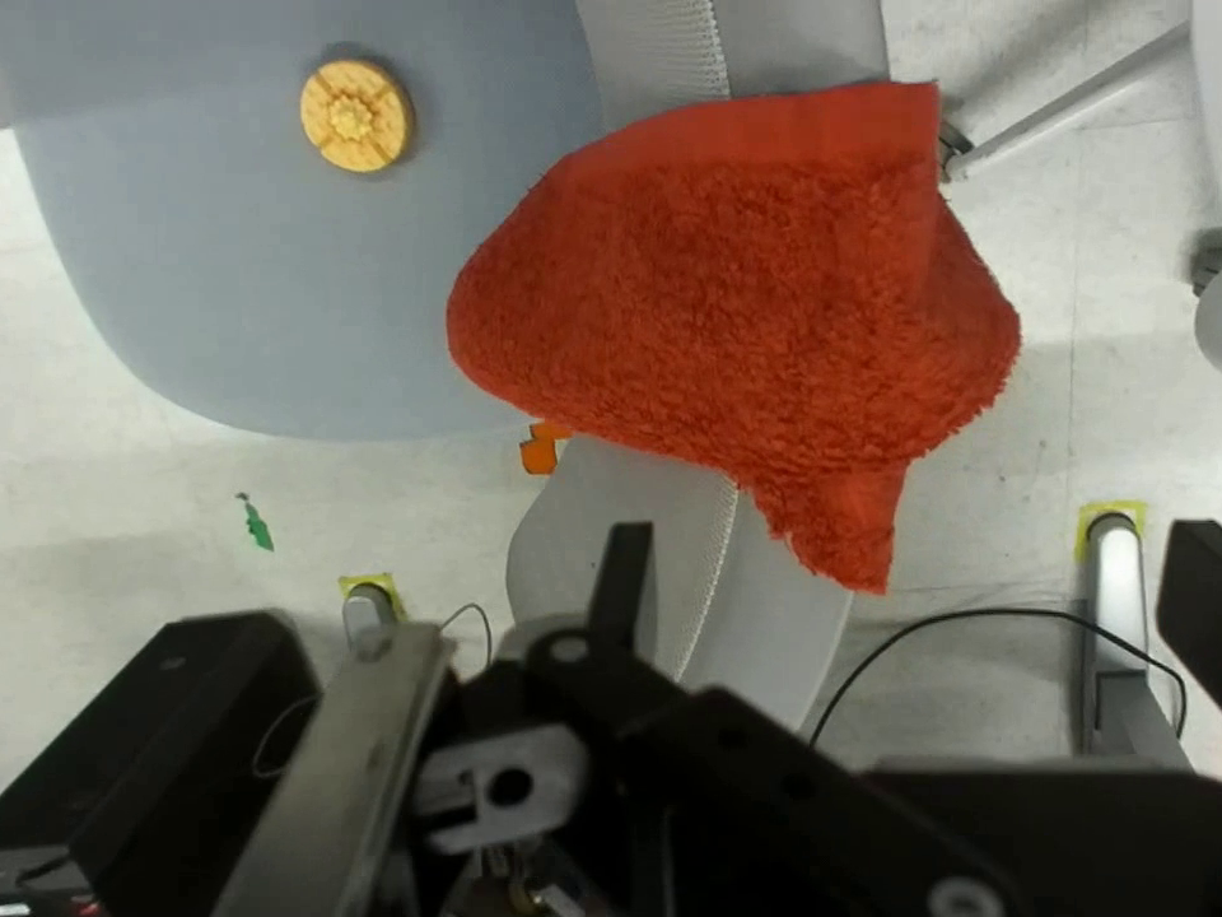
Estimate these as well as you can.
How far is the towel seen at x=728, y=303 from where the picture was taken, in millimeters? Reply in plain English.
Measured from the camera, the towel seen at x=728, y=303 is 260 millimeters away.
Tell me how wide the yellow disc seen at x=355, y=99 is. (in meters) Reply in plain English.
In reality, the yellow disc seen at x=355, y=99 is 0.07 meters wide.
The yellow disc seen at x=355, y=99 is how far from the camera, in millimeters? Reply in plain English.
The yellow disc seen at x=355, y=99 has a depth from the camera of 626 millimeters.
